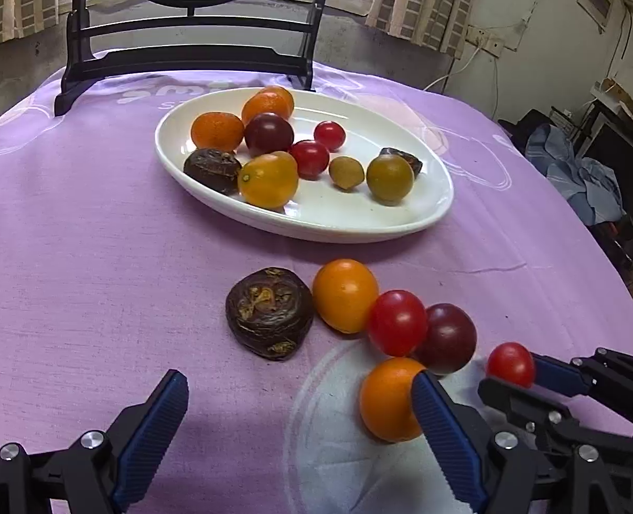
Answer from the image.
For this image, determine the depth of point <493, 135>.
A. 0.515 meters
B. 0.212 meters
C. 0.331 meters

A

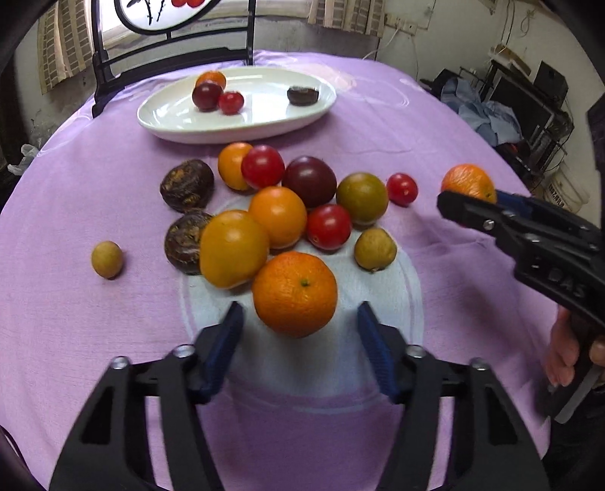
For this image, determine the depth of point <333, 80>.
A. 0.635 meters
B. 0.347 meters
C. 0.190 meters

B

